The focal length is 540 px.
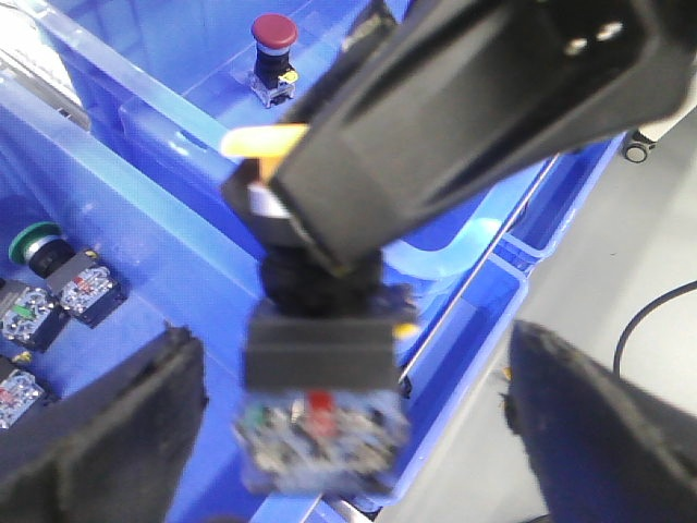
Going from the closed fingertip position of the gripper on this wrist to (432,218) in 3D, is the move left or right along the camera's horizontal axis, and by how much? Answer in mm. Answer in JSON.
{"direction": "right", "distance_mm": 18}

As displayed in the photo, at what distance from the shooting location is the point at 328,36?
605 millimetres

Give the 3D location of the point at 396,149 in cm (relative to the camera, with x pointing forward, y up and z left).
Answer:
(10.8, 1.8, -1.0)

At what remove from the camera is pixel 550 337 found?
104 millimetres

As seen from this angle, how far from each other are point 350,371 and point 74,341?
1.041ft

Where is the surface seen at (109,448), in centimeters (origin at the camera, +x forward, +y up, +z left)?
(7.7, -3.0, 3.4)

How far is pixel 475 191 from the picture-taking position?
0.354 ft

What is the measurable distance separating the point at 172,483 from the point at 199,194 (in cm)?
24.4

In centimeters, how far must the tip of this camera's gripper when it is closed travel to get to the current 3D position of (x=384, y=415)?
2.0

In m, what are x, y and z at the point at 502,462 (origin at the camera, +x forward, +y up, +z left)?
(1.157, -0.478, -0.327)

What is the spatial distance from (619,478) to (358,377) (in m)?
0.065

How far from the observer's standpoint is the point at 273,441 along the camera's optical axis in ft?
0.421

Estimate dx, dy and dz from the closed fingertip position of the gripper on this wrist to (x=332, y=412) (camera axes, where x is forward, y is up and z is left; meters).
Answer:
(0.015, -0.009, 0.004)

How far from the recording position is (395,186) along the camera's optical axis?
110 millimetres

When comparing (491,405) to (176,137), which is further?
(491,405)

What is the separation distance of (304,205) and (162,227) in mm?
164

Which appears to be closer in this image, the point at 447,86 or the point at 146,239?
the point at 447,86

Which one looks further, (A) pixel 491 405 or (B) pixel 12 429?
(A) pixel 491 405

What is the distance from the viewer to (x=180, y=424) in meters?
0.103

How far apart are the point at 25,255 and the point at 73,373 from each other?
89mm

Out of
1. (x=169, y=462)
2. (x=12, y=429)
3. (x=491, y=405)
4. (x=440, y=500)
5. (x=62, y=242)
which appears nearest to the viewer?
(x=12, y=429)

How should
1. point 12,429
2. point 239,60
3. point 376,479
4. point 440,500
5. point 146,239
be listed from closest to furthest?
point 12,429
point 376,479
point 146,239
point 239,60
point 440,500

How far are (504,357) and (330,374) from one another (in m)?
1.236

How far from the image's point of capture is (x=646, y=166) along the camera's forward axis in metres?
1.622

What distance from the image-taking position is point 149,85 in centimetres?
30.2

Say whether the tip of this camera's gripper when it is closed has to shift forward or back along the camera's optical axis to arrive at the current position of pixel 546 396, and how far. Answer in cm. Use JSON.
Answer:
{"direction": "back", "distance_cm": 1.8}

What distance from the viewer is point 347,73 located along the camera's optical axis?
13.0 centimetres
